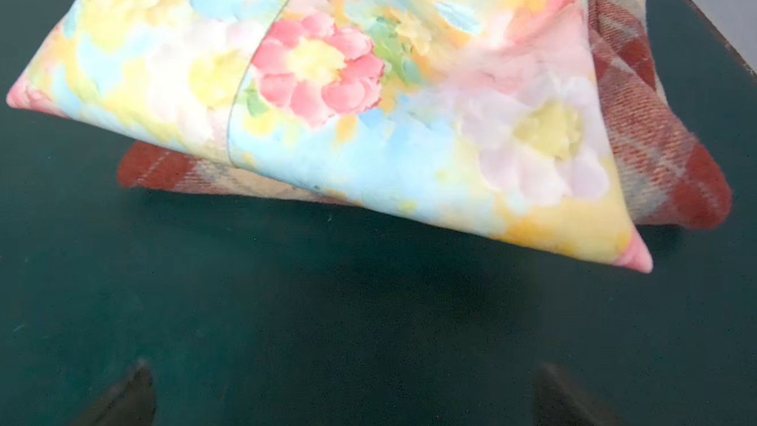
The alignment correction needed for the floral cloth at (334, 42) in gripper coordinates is 0.1 cm right and 6.4 cm up.
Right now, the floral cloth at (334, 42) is 10.6 cm from the gripper tips.
